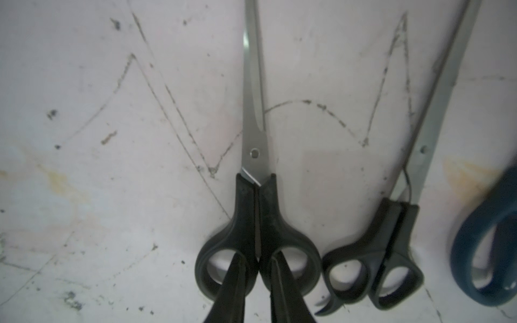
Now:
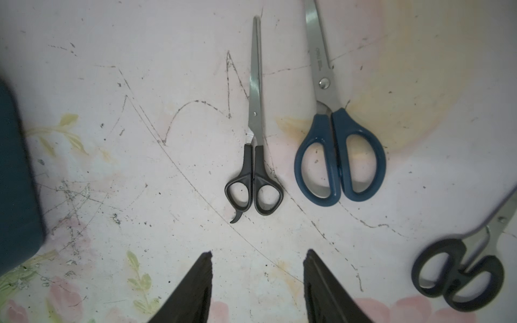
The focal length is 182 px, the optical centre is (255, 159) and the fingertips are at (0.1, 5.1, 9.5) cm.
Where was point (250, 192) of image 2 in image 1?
[375, 276]
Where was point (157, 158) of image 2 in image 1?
[189, 200]
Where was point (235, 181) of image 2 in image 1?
[353, 257]
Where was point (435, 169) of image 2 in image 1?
out of view
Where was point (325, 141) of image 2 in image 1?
out of view
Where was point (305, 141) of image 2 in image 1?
[489, 208]
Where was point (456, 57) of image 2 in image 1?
out of view
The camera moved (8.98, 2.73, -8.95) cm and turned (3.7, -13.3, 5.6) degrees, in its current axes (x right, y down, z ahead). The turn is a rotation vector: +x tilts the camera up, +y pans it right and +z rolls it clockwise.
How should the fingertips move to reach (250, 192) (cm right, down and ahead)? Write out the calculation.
Match in image 1: (375, 276)
Lens distortion: small
Corrected for the turn = (375, 276) rotated by (-3.7, 13.3, -5.6) degrees = (473, 305)
Disparity in x = 473 - 250 = 223 px
Pixels from centre = 473 - 255 = 218 px
Depth = (focal length · move right - pixels from centre · move ahead) / disparity = (182 · 8.98 - 218 · (-8.95)) / 223 = (1634.36 - (-1951.1)) / 223 = 3585.46 / 223 = 16.1 cm
Right of the camera = (x - centre x) · depth / focal length = (250 - 255) · 16.1 / 182 = -0.4 cm
Down from the camera = (y - centre y) · depth / focal length = (192 - 159) · 16.1 / 182 = 2.9 cm
From the fingertips = (right, down, depth) - fingertips = (-0.4, 2.9, 16.1) - (0.1, 5.1, 9.5) = (-0.5, -2.2, 6.6) cm
Would the fingertips close on that exact spot? no
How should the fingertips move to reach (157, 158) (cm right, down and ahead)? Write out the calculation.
Match in image 1: (189, 200)
Lens distortion: small
Corrected for the turn = (189, 200) rotated by (-3.7, 13.3, -5.6) degrees = (238, 214)
Disparity in x = 238 - 157 = 81 px
Pixels from centre = 238 - 255 = -17 px
Depth = (focal length · move right - pixels from centre · move ahead) / disparity = (182 · 8.98 - (-17) · (-8.95)) / 81 = (1634.36 - 152.15) / 81 = 1482.21 / 81 = 18.3 cm
Right of the camera ≈ -10.0 cm
Down from the camera ≈ 0.0 cm
From the fingertips = (right, down, depth) - fingertips = (-10.0, 0.0, 18.3) - (0.1, 5.1, 9.5) = (-10.1, -5.1, 8.8) cm
Would the fingertips close on that exact spot? no
